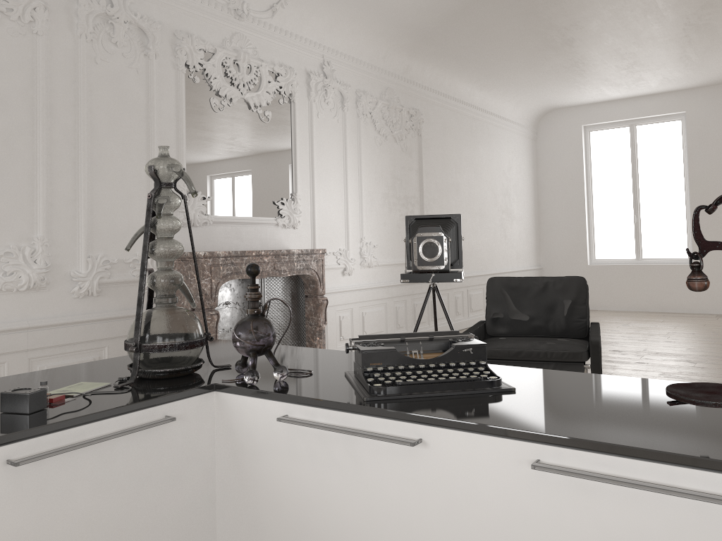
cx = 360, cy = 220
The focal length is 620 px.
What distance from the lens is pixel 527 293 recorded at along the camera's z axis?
5.13 m

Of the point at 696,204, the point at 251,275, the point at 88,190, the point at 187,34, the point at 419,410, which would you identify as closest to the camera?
the point at 419,410

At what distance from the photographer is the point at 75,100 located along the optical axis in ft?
14.7

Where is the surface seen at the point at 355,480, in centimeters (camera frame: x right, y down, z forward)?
(-1, 57, 137)

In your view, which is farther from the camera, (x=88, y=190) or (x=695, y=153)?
(x=695, y=153)

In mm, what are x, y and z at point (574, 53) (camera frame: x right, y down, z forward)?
(2921, -2279, 8509)

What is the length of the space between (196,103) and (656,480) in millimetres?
4963

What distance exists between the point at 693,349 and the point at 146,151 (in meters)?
6.15

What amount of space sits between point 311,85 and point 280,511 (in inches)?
218

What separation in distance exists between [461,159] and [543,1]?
3.20 meters

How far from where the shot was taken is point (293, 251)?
18.3ft

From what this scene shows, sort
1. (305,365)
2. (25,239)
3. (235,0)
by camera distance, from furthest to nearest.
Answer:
(235,0) > (25,239) > (305,365)

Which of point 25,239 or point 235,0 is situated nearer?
point 25,239

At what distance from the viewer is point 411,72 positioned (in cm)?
829

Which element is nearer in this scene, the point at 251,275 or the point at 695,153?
the point at 251,275

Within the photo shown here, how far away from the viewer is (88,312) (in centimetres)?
447

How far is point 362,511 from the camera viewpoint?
1352 mm

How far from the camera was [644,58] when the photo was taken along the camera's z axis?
8789 millimetres

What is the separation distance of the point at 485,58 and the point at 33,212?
248 inches

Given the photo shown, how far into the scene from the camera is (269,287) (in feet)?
19.7

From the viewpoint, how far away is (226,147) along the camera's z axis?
18.5 feet

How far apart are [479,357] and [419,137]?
7068 mm

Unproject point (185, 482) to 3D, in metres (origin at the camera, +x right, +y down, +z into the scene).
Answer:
(-0.43, 0.65, 1.54)
